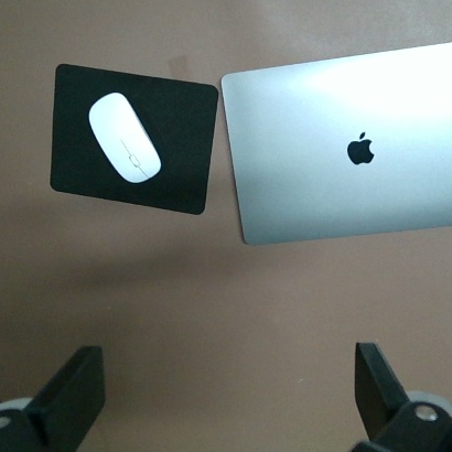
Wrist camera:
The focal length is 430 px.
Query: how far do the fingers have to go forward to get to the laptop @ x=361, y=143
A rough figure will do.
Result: ~35 cm
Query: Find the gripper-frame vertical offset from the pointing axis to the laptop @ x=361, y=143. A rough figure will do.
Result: up: 9 cm
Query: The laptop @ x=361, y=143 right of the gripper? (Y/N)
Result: Y
